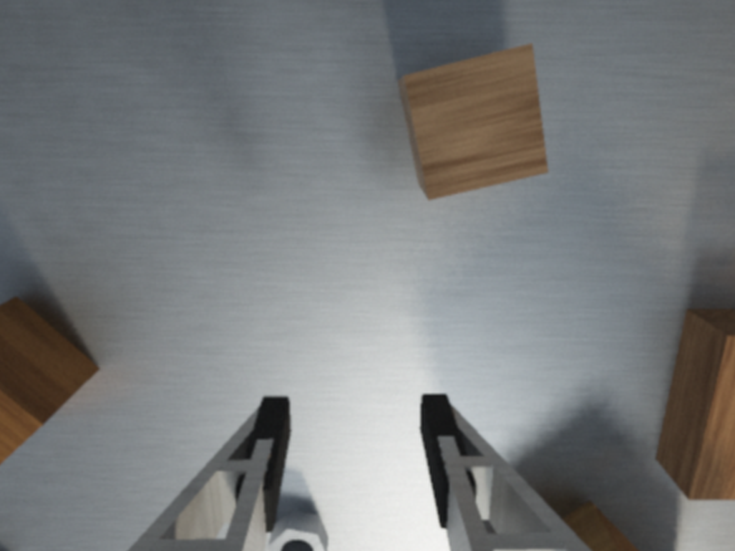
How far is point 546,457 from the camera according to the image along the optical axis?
0.637 ft

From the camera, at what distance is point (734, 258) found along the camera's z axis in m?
0.172

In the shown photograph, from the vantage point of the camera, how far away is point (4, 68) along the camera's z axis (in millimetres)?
155

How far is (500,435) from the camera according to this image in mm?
192

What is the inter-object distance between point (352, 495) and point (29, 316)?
128 mm

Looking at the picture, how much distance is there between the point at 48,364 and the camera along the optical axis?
167 mm

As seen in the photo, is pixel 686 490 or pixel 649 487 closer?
pixel 686 490

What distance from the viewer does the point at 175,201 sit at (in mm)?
167

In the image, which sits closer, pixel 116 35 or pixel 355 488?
pixel 116 35

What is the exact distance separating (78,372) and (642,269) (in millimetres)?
185

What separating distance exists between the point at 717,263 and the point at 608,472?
0.083 m

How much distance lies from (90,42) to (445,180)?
0.354 ft

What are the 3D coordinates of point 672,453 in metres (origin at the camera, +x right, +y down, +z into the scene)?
(0.104, 0.061, 0.183)

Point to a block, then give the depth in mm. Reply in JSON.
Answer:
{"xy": [2, 384], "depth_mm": 149}

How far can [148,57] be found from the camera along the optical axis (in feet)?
0.506

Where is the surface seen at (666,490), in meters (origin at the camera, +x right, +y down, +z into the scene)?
(0.110, 0.079, 0.198)

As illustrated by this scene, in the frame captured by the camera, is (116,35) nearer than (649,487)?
Yes

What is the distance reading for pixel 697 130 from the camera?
0.160 meters

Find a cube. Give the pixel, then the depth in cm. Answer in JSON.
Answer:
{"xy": [475, 121], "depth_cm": 13.1}
